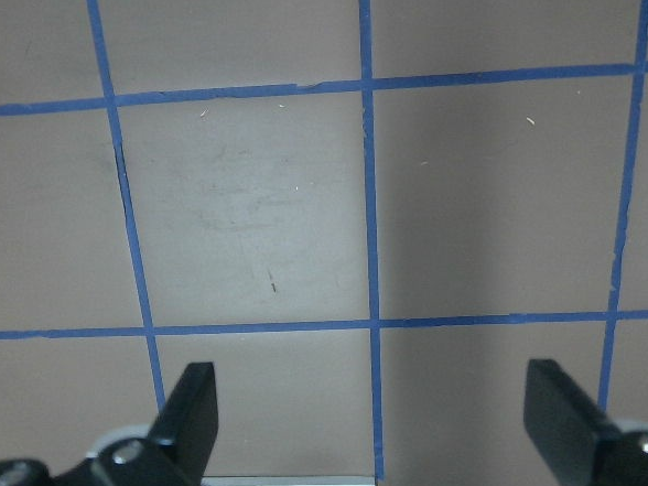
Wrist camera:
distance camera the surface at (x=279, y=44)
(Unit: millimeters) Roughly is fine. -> Roughly 461 mm
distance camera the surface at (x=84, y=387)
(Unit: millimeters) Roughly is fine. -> Roughly 577 mm
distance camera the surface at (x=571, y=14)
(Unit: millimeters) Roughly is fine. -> Roughly 440 mm
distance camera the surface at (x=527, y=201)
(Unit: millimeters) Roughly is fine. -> Roughly 488 mm
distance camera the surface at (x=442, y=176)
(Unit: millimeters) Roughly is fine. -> Roughly 486 mm
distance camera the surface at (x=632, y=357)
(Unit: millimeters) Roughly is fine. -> Roughly 529 mm
